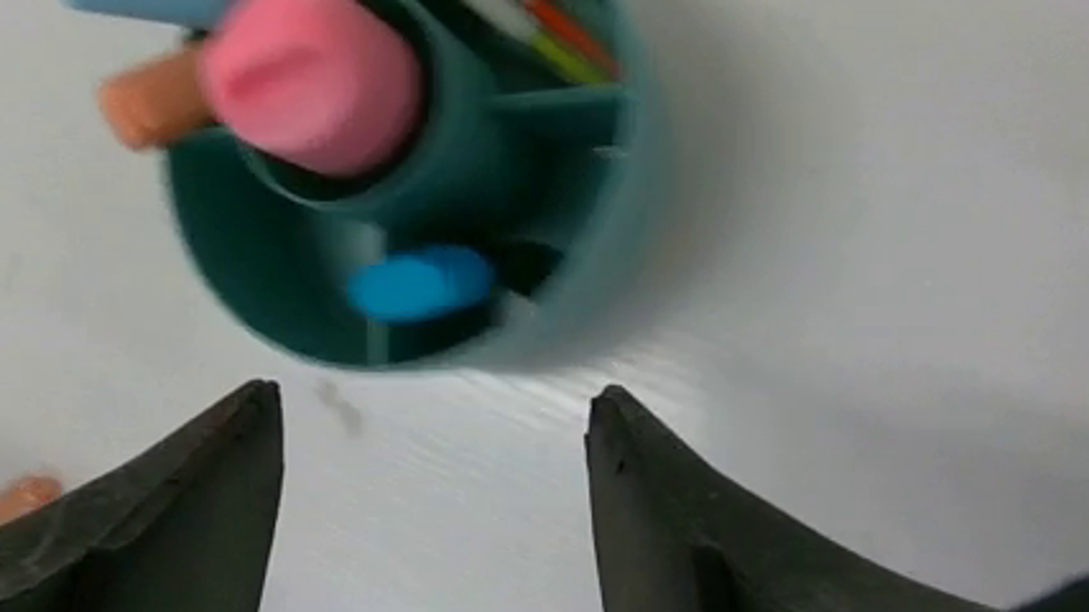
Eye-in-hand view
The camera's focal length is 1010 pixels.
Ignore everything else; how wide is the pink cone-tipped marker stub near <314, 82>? ~5.3 centimeters.
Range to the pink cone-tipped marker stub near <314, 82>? ~22.6 centimeters.
